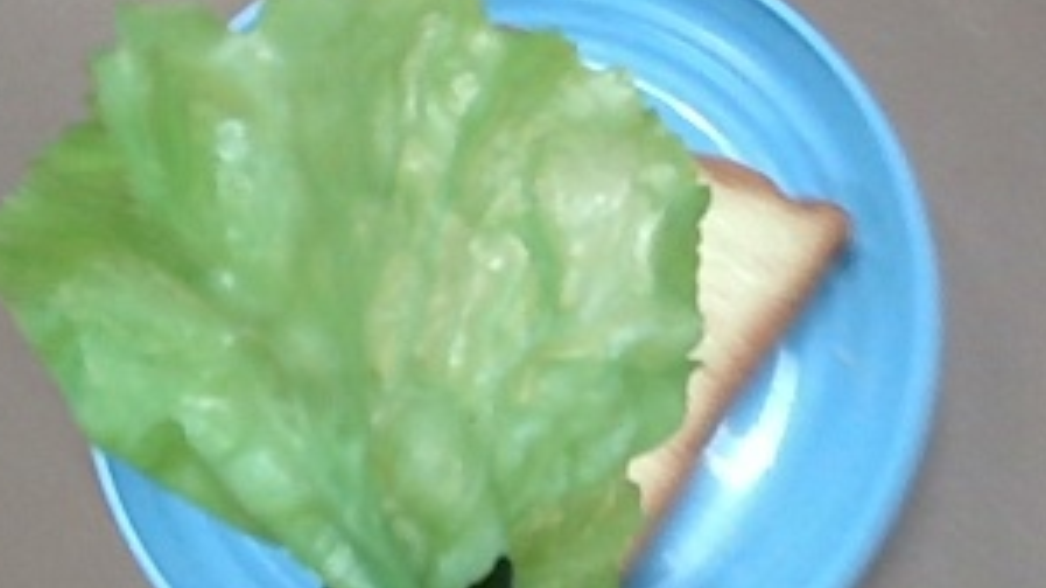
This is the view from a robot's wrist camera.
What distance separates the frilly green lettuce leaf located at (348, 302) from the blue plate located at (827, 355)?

19.3 cm

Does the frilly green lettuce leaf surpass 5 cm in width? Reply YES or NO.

YES

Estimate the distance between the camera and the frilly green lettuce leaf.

14.6 cm

